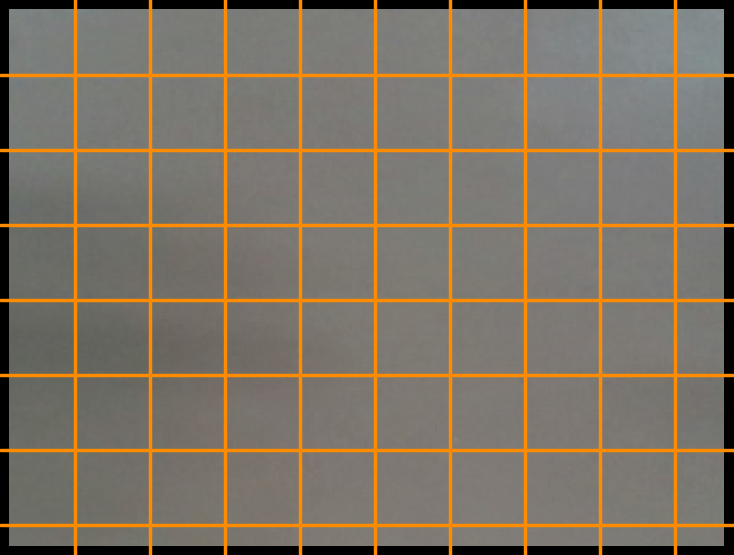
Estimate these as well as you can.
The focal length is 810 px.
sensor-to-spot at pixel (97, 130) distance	514 mm
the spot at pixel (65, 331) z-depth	545 mm
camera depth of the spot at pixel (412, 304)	538 mm
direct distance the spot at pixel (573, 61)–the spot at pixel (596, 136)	49 mm
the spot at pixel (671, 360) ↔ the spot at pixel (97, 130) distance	411 mm
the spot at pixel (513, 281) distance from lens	534 mm
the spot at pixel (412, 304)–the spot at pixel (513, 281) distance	69 mm
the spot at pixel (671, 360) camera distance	547 mm
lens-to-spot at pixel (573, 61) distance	502 mm
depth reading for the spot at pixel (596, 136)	512 mm
